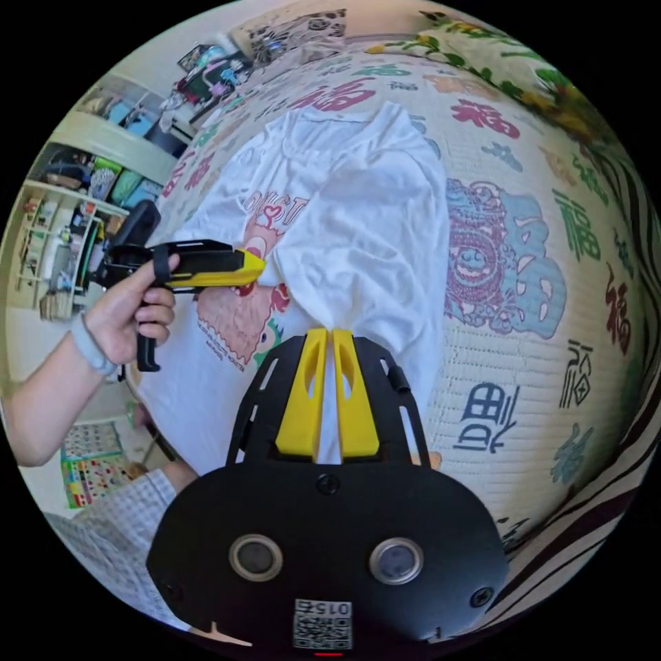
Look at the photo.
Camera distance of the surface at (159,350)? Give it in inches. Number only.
13.5
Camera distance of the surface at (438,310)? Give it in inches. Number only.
6.3
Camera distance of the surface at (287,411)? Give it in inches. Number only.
2.8
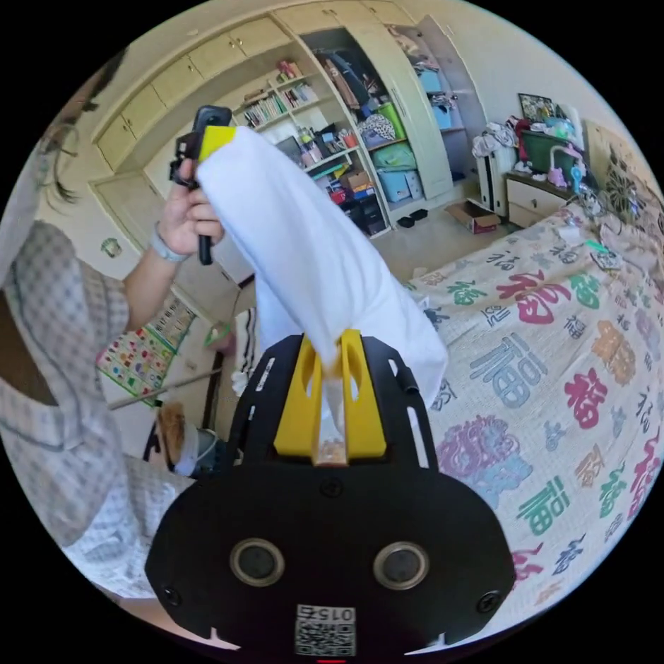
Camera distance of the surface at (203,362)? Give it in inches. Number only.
63.8
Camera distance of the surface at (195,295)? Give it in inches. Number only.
72.3
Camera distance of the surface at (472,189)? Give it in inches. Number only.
61.9
